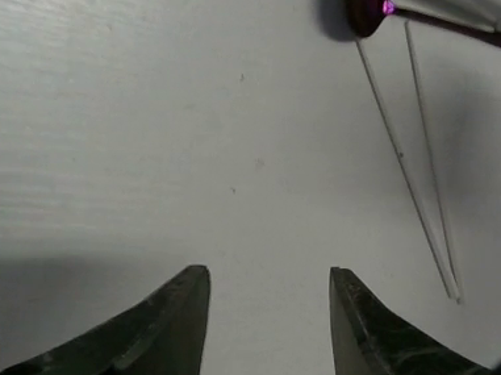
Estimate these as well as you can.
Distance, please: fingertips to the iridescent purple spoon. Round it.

Roughly 0.18 m

